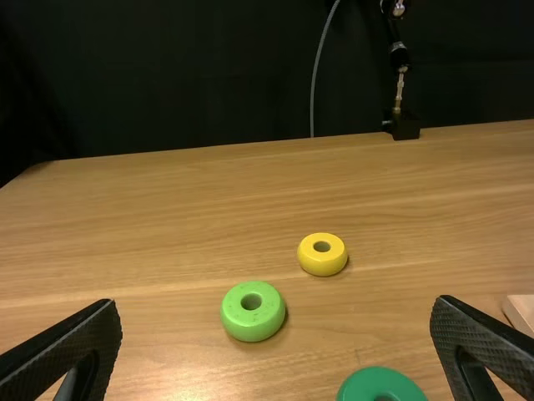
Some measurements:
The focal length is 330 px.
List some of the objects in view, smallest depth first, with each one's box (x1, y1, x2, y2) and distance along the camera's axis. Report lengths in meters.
- light green ring: [220, 281, 285, 342], 0.245 m
- yellow ring: [297, 233, 348, 277], 0.307 m
- black clamp mount: [380, 0, 421, 140], 0.566 m

